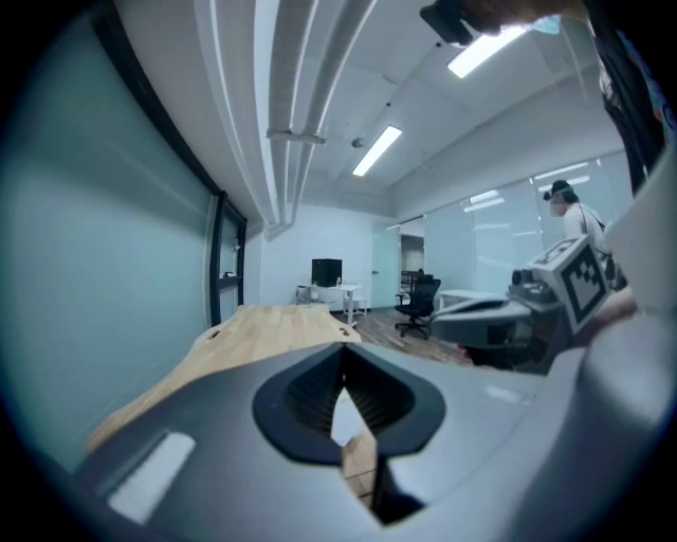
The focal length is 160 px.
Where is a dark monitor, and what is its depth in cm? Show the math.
Pixel: (326, 272)
Endpoints: (311, 273), (341, 273)
Apparent size = 341 - 311 = 30 px
Real size ~ 53.6 cm
Distance from the camera = focal length * real size / apparent size = 160 * 53.6 / 30 = 285.9 cm
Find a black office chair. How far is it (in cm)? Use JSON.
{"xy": [422, 308], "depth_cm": 252.4}
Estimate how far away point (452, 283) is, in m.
2.716
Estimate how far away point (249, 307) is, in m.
1.216
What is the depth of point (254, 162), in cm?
118.8
